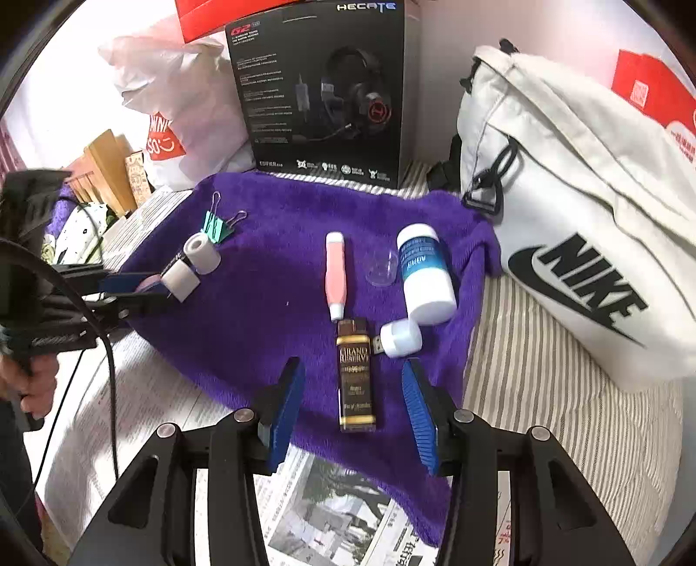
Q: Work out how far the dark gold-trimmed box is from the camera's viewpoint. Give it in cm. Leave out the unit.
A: 16.7
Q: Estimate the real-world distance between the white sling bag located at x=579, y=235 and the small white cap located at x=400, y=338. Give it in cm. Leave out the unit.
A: 14.6
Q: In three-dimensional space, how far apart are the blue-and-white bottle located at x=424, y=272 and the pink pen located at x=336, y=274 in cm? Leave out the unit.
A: 7.1
